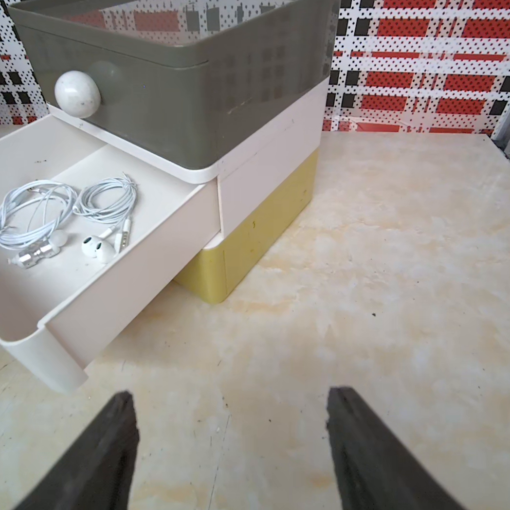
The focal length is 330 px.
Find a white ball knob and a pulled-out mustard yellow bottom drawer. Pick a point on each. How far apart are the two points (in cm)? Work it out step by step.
White ball knob: pixel (76, 86), depth ≈ 21.9 cm
Pulled-out mustard yellow bottom drawer: pixel (218, 267), depth ≈ 28.1 cm
Offset across the image ≈ 15.2 cm
Depth offset = 28.1 - 21.9 = 6.2 cm
Distance = sqrt(offset across the image^2 + depth offset^2) = sqrt(15.2^2 + 6.2^2) = 16.4 cm
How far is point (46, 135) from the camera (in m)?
0.32
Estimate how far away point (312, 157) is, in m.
0.36
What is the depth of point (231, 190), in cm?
24.9
